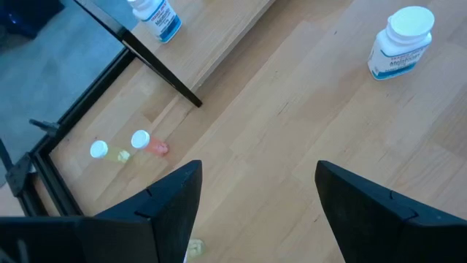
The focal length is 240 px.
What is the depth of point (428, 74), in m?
0.30
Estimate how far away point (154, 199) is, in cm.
7.0
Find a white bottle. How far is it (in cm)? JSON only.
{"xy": [403, 42], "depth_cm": 25.4}
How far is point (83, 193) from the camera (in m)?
0.41
